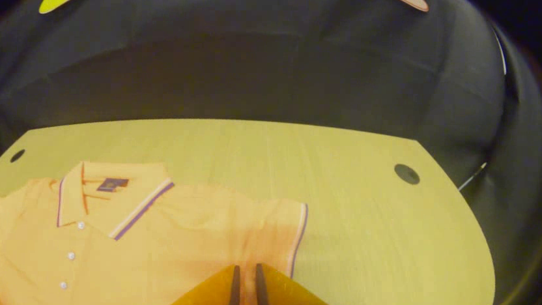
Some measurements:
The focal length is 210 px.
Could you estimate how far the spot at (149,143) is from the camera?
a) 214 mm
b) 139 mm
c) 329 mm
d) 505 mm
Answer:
c)
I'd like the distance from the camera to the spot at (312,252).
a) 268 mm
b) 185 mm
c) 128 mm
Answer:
b)
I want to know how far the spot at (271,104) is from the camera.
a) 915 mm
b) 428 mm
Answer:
b)
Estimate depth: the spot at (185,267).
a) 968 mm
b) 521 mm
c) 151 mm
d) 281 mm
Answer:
c)
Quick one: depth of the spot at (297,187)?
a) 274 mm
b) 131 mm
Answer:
a)
